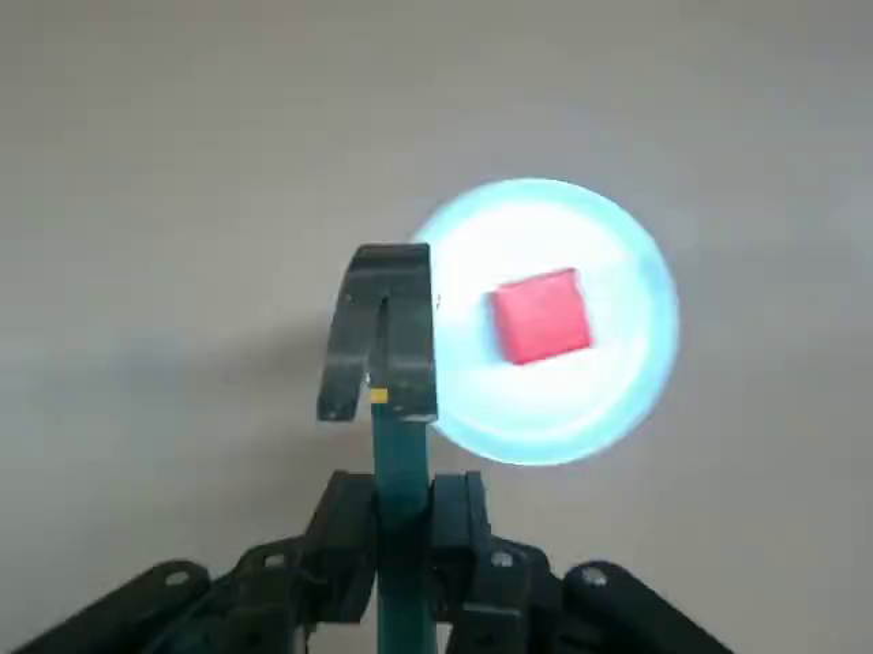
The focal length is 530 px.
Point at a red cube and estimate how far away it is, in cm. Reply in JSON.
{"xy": [543, 315], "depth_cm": 30.9}
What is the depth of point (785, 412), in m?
0.37
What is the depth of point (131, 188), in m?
0.34
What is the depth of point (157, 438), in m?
0.34
